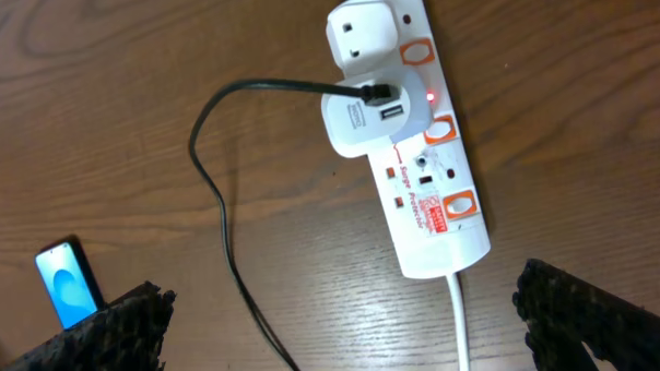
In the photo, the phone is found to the left of the gripper.
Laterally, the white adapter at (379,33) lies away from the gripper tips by 3.5 centimeters right.
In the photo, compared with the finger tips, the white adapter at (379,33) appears higher.
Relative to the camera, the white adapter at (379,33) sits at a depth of 23.9 centimeters.
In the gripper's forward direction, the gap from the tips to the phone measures 25.0 centimeters.
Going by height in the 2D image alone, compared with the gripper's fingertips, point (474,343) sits lower.
